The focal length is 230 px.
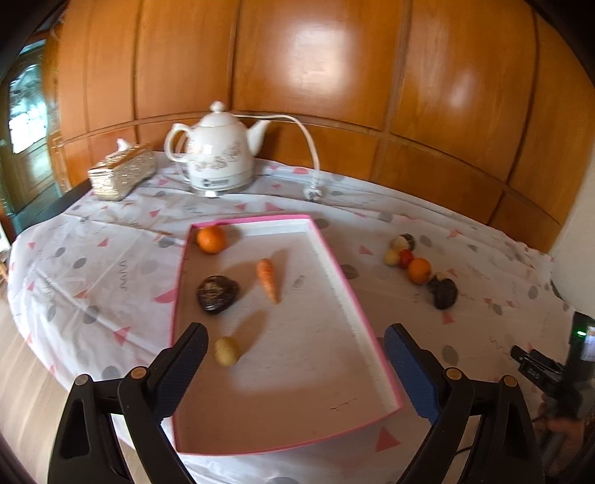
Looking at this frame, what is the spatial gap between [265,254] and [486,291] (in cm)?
41.2

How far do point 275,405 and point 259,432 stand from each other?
0.030 metres

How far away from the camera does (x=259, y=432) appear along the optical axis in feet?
0.494

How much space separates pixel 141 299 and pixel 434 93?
0.661 meters

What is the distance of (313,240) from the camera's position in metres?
0.338

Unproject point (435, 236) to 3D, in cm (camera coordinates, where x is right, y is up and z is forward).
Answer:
(28.9, 4.8, 40.7)

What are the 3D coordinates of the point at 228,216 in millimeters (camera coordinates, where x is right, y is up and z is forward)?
(-116, 74, 380)

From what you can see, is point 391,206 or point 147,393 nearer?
point 147,393

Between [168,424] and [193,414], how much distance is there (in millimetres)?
31

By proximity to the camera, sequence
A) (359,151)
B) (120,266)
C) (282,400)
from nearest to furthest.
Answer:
1. (282,400)
2. (120,266)
3. (359,151)

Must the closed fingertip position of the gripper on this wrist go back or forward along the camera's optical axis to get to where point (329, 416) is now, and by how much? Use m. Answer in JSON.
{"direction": "forward", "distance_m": 0.036}

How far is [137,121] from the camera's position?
517 mm

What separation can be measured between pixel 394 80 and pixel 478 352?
53.4 centimetres

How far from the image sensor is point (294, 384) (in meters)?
0.188

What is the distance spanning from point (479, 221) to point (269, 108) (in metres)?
0.637

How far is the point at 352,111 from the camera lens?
1.385ft

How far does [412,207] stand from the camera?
473mm

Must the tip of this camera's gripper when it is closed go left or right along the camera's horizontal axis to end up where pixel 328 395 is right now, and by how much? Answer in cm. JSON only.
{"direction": "right", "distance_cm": 3.0}

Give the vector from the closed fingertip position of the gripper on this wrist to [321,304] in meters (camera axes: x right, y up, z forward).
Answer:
(0.031, -0.018, 0.132)

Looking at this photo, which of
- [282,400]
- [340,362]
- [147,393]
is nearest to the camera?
[147,393]

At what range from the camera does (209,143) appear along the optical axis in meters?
0.380

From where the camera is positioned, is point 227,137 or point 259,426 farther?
point 227,137

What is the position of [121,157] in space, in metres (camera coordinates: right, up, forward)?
(-0.428, 0.250, 0.399)

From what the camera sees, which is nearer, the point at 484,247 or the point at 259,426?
the point at 259,426

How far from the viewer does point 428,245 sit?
0.395 metres

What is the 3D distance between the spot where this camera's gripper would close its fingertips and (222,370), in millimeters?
115

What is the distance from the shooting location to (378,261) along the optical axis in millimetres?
339
